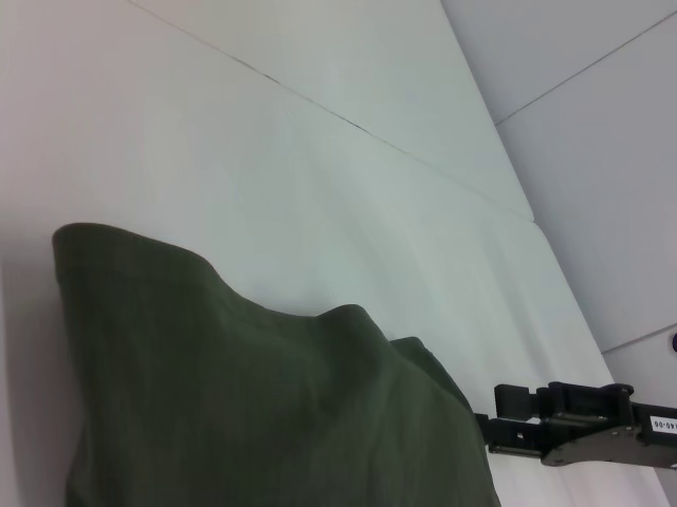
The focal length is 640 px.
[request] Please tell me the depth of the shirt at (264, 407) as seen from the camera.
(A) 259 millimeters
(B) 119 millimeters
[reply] (A)
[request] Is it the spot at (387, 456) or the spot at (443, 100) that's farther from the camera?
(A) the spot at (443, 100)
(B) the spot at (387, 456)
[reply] (A)
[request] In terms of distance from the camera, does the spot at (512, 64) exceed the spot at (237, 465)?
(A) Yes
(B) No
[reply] (A)
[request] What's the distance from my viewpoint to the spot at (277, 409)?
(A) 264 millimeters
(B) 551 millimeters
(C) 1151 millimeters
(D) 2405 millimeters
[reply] (A)
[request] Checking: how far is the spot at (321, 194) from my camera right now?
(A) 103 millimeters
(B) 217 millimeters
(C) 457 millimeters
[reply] (C)
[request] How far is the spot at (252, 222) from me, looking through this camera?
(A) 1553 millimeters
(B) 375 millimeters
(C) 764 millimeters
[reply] (B)
